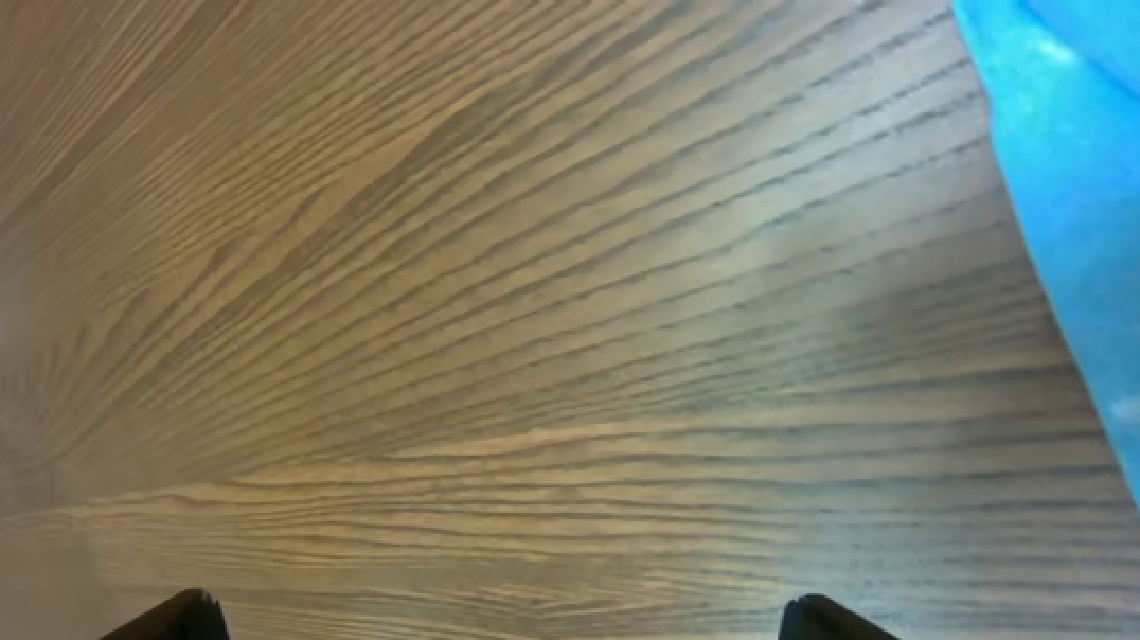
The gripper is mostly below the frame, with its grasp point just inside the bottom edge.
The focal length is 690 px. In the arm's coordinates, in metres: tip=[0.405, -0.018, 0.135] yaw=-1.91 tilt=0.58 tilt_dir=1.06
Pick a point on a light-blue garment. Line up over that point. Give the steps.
Light-blue garment: pixel (1079, 60)
Where the gripper would land: (759, 364)
Offset right in the image ~ 0.058 m
Offset up in the image ~ 0.081 m
Image right, in the arm's axes = (cos(yaw), sin(yaw)) = (cos(-1.91), sin(-1.91)) = (-0.333, -0.943)
Image up, in the arm's axes = (-sin(yaw), cos(yaw)) = (0.943, -0.333)
Move = offset right * image right + offset up * image up = 0.058 * (-0.333, -0.943) + 0.081 * (0.943, -0.333) = (0.057, -0.082) m
Target = tip + move = (0.405, -0.018) + (0.057, -0.082) = (0.462, -0.100) m
Distance to move = sqrt(0.057**2 + (-0.082)**2) = 0.100 m
Lined up already (within 0.02 m)? 0.100 >= 0.02, so no
